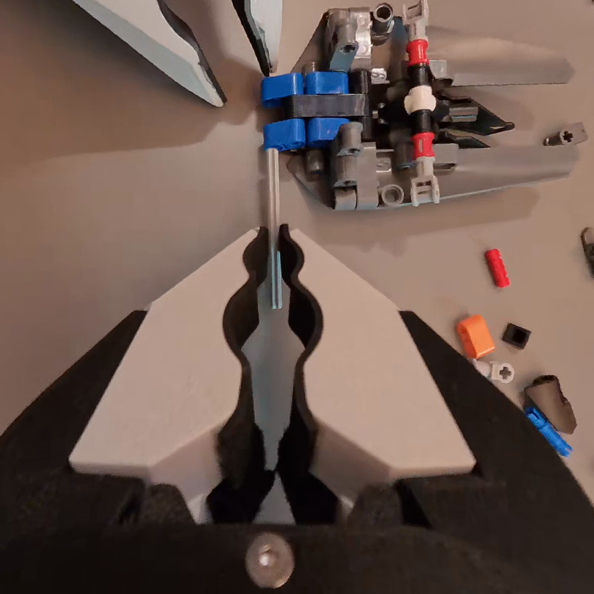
(1) If I'm looking through this camera, how far away is the surface at (295, 512)?
Options: 104 mm | 158 mm
Solution: 158 mm
(2) Give the 3D distance separating the thin grey axle rod at (272, 198) and the surface at (251, 162).
Solution: 19 mm
(3) Can you tell me which is farther away, the surface at (208, 1) or the surface at (513, 39)?
Options: the surface at (208, 1) | the surface at (513, 39)
Solution: the surface at (513, 39)
(4) depth from camera for the thin grey axle rod at (272, 198)
Options: 36 mm | 73 mm | 18 mm | 147 mm
Solution: 147 mm
(5) Estimate how far the surface at (442, 132) lies from the surface at (295, 512) in the physical scene.
Options: 150 mm | 39 mm | 20 mm | 77 mm
Solution: 150 mm
